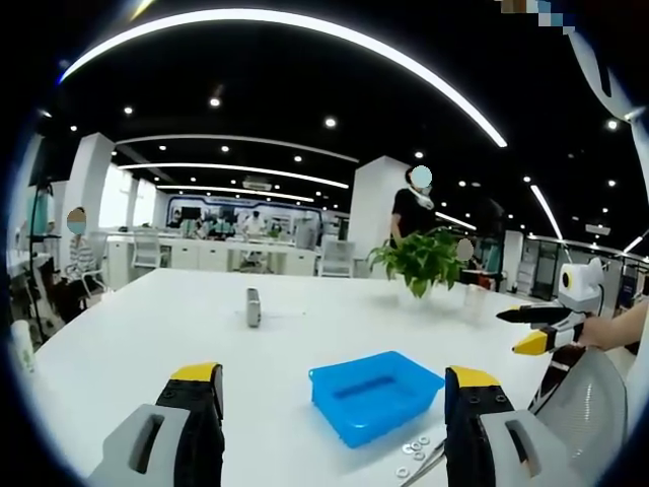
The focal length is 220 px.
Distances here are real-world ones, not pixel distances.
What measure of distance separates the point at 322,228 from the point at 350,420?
16.904ft

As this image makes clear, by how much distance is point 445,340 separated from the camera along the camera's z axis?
511 mm

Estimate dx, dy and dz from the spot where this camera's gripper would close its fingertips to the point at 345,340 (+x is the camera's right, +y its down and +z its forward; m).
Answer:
(0.017, 0.120, 0.365)

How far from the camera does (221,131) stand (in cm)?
262.5

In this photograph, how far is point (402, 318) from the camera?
2.214 feet

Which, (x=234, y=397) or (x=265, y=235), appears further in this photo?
(x=265, y=235)

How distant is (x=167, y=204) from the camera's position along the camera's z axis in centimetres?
487.2

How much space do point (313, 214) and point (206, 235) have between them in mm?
2803

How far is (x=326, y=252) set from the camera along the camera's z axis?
295.9cm

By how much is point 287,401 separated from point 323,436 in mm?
80

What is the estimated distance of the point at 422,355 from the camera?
1.395 feet

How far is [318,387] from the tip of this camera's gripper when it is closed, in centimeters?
15.3

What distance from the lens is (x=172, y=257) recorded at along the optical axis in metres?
2.029

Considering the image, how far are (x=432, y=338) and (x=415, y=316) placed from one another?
0.179m

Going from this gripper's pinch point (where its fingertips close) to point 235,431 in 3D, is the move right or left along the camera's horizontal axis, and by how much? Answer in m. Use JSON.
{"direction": "left", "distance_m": 0.123}

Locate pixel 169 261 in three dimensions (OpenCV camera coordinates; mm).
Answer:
(-2117, -37, 2115)

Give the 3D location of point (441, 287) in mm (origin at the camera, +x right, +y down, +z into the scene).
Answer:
(702, 158, 1308)

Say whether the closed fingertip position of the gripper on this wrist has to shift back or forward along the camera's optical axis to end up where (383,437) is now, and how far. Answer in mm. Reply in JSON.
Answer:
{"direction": "forward", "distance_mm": 83}

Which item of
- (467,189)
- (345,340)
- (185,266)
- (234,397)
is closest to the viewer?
(234,397)

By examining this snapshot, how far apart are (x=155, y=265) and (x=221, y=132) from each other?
2.318m

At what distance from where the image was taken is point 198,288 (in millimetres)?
671

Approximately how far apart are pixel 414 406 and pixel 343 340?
0.897 feet

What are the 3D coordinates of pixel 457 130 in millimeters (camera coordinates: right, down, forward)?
(1548, -1710, 2020)

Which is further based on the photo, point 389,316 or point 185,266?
point 185,266

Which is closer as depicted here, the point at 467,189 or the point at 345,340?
the point at 345,340

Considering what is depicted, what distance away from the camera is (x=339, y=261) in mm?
3010

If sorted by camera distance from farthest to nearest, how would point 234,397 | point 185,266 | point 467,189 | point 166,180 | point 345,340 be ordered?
point 166,180 > point 467,189 > point 185,266 > point 345,340 > point 234,397
